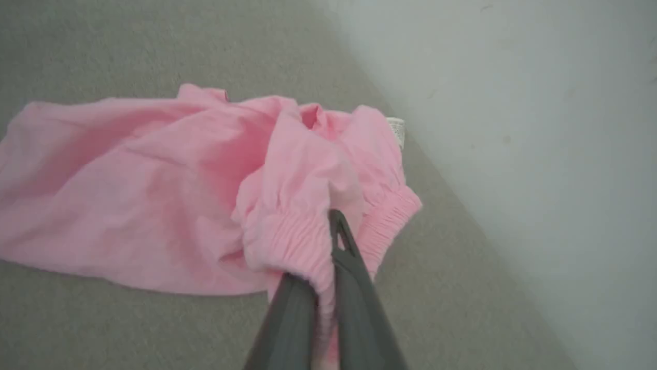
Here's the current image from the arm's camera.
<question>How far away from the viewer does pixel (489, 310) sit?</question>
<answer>~27.9 centimeters</answer>
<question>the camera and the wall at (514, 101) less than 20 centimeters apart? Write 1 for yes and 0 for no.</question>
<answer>0</answer>
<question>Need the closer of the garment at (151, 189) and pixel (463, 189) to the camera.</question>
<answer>the garment at (151, 189)</answer>
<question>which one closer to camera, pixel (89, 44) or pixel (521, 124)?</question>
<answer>pixel (89, 44)</answer>
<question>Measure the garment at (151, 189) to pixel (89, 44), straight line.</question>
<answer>~16.4 centimeters</answer>
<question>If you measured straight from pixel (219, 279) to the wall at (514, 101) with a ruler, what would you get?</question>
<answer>~39.2 centimeters</answer>
